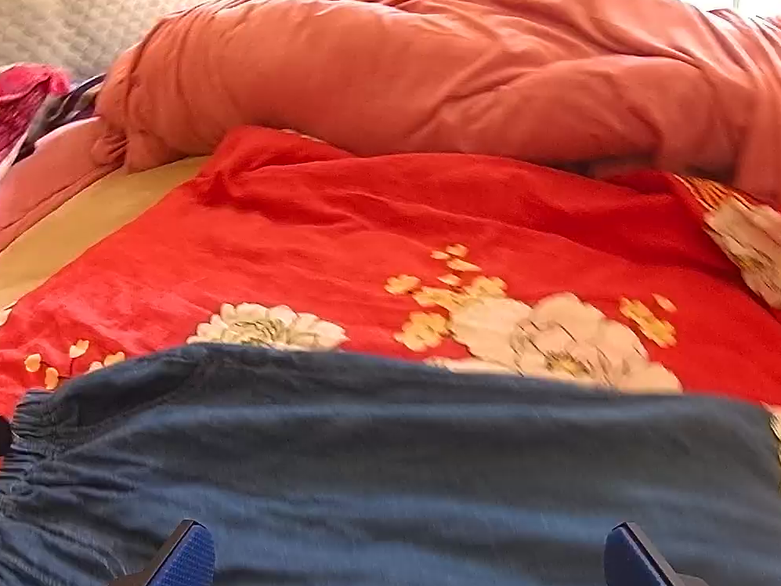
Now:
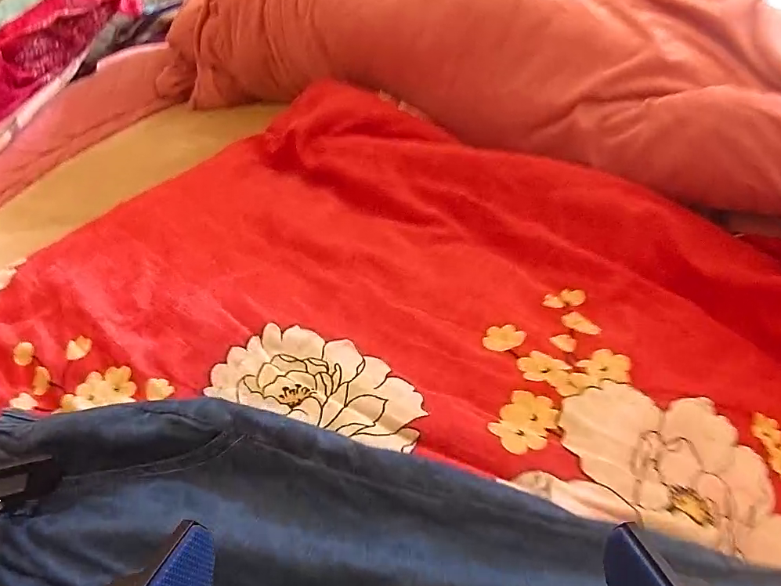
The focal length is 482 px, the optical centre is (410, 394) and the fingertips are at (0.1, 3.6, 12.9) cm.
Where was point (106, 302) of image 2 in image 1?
[95, 314]
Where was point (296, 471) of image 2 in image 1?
[256, 379]
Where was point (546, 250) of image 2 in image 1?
[431, 221]
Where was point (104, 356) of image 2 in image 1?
[101, 349]
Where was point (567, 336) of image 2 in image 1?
[452, 275]
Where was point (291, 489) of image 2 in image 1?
[255, 394]
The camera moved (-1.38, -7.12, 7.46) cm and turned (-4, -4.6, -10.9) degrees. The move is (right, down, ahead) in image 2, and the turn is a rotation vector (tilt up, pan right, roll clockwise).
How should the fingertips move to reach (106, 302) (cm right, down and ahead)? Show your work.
In image 1: (95, 314)
Lens distortion: too large to triangulate
Depth ≈ 25.6 cm
Right of the camera ≈ -19.2 cm
Down from the camera ≈ -5.9 cm
Offset = (right, down, depth) − fingertips = (-19.2, -5.9, 25.6) − (0.1, 3.6, 12.9) = (-19.3, -9.5, 12.7) cm
Would closing now pinch that exact spot? no
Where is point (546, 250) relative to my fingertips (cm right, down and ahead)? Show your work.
In image 1: (431, 221)
Lens distortion: small
Corrected for the turn = (431, 221) rotated by (4, 4.6, 10.9) degrees = (508, 191)
Parallax in y = 191 − 250 = -59 px
Pixels from centre = 191 − 394 = -203 px
Depth = (focal length × move down − pixels from centre × move ahead) ÷ parallax = (482 × (-7.12) − (-203) × 7.46) ÷ (-59) = (-3431.84 − (-1514.38)) ÷ (-59) = -1917.46 ÷ (-59) = 32.5 cm
Right of the camera ≈ 9.8 cm
Down from the camera ≈ -10.4 cm
Offset = (right, down, depth) − fingertips = (9.8, -10.4, 32.5) − (0.1, 3.6, 12.9) = (9.7, -14.0, 19.6) cm
Would closing now pinch that exact spot? no
